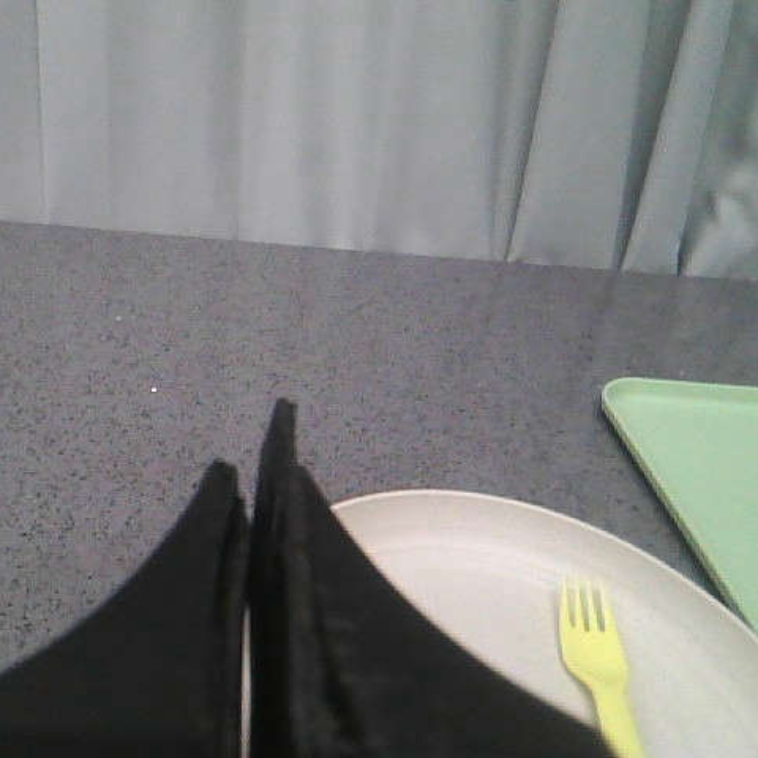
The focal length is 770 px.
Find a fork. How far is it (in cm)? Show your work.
Pixel: (596, 648)
Edges: (574, 677), (627, 662)
Span in the image = √((627 − 574)² + (677 − 662)²) = 55 px
Real span ≈ 2.3 cm
Depth = focal length × real span ÷ span in the image = 770 × 2.3 ÷ 55 = 32.2 cm
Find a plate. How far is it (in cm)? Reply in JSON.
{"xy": [469, 569], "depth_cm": 36.8}
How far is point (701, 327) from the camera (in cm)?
63.6
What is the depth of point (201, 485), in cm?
11.5
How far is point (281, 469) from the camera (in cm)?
11.3
